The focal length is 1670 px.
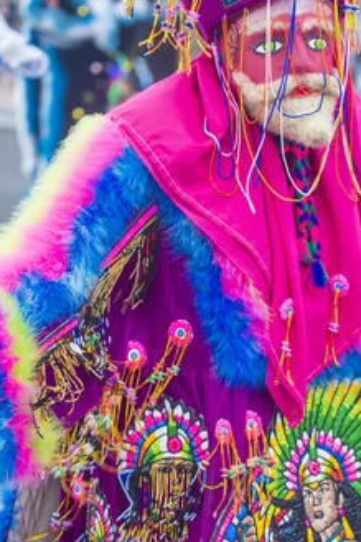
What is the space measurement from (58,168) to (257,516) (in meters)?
0.67

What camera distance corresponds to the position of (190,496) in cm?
283

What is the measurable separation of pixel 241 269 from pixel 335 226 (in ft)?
0.73

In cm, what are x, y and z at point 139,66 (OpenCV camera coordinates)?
(-19, -96, 784)

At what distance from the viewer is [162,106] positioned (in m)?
2.83

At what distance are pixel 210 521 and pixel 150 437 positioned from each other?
18 centimetres

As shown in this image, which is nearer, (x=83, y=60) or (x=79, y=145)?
(x=79, y=145)

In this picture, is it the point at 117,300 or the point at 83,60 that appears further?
the point at 83,60

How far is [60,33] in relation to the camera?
7.75 meters

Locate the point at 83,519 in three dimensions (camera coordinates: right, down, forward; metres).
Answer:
(-0.17, 0.44, 2.99)

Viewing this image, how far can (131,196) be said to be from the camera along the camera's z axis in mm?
2760

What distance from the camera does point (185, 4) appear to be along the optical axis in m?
2.86

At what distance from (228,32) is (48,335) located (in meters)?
0.60

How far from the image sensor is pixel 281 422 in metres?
2.81

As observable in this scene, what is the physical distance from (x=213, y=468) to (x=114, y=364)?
0.81ft

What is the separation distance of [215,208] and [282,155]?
5.9 inches

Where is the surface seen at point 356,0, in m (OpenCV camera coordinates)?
(0.31, -0.47, 2.91)

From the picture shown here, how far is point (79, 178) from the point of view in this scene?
2.75m

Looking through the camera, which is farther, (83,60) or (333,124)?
(83,60)

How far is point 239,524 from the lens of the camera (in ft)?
9.07

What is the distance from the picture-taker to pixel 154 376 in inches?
111
